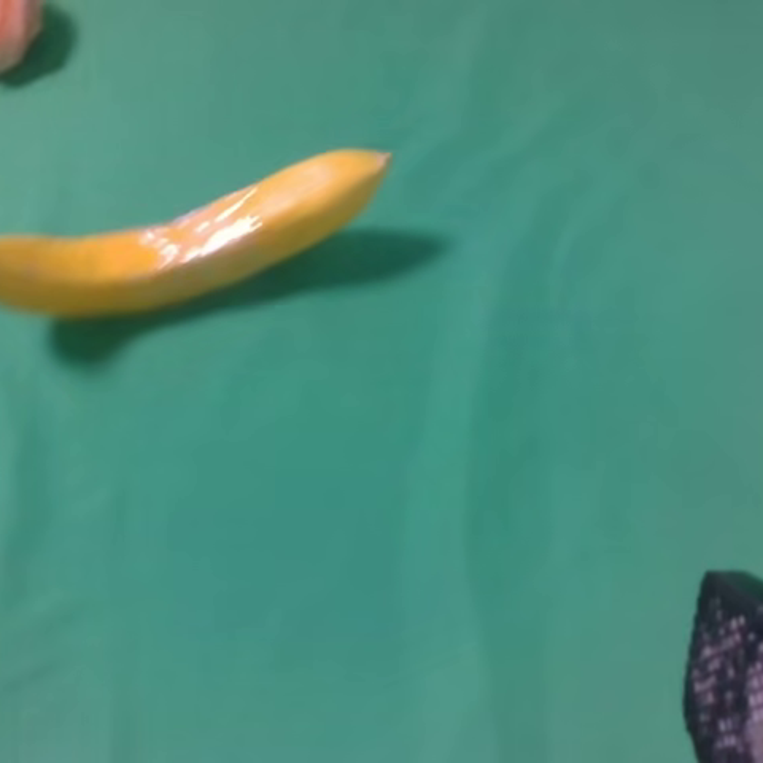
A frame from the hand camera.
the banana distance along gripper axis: 0.31 m
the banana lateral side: Left
